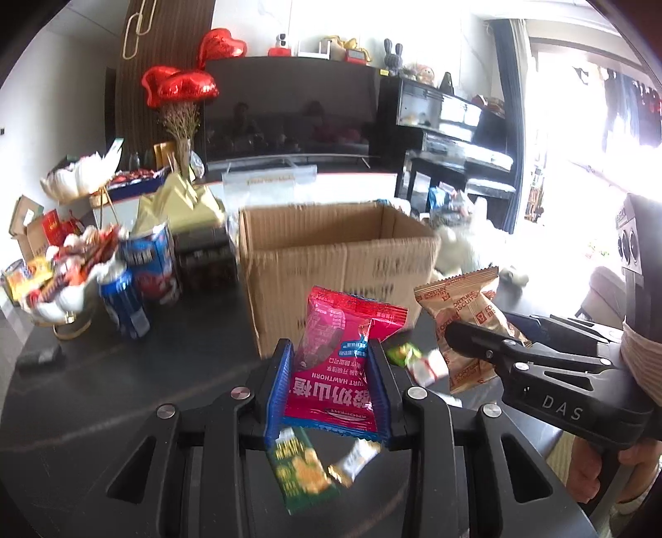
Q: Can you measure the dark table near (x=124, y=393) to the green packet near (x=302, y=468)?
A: about 25.2 cm
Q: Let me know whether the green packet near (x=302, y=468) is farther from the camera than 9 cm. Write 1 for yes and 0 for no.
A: 1
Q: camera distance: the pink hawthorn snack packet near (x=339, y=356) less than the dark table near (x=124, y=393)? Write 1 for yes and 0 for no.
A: 1
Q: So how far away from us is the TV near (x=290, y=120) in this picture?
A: about 141.5 cm
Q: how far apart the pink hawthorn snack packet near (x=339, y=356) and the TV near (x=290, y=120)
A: about 171.6 cm
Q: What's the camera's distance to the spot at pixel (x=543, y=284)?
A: about 51.9 cm
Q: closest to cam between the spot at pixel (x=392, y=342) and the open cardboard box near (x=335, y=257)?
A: the open cardboard box near (x=335, y=257)
